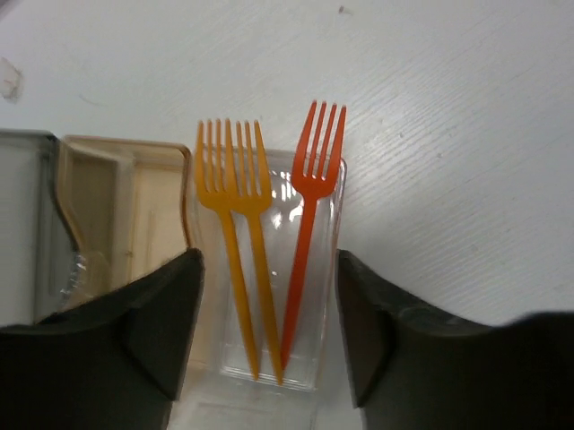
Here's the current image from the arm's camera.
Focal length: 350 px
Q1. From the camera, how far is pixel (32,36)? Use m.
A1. 0.28m

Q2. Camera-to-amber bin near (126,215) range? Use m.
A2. 0.27m

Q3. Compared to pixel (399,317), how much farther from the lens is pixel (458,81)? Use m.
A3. 0.14m

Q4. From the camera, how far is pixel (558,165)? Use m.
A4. 0.21m

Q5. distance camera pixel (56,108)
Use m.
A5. 0.27m

